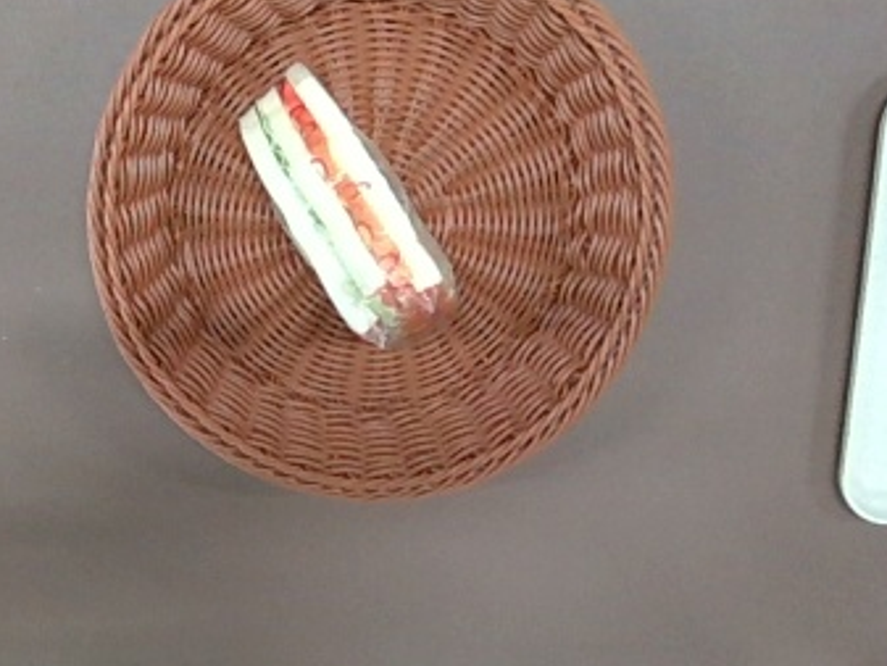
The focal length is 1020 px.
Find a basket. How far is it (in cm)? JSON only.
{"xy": [567, 333], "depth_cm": 55.5}
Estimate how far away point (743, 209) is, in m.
0.564
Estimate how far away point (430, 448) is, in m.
0.571
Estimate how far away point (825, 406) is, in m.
0.601
